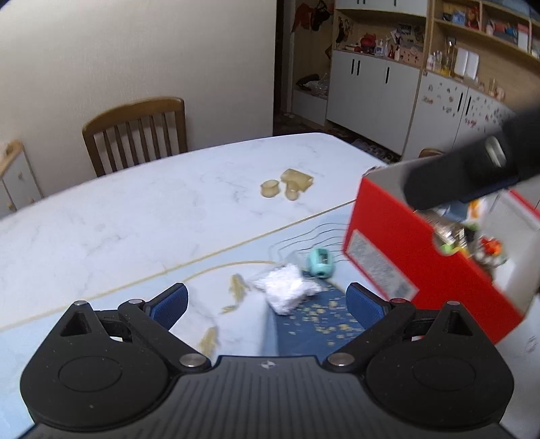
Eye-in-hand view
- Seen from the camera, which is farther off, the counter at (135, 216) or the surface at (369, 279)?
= counter at (135, 216)
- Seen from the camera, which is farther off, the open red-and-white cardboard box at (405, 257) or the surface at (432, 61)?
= surface at (432, 61)
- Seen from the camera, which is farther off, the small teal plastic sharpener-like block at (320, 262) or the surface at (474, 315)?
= small teal plastic sharpener-like block at (320, 262)
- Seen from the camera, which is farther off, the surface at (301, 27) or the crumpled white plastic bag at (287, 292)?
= surface at (301, 27)
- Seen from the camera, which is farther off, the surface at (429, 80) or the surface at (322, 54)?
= surface at (322, 54)
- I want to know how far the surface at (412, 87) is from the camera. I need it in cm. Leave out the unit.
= 153.6
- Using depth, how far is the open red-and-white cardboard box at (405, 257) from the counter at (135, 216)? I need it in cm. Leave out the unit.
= 35.8
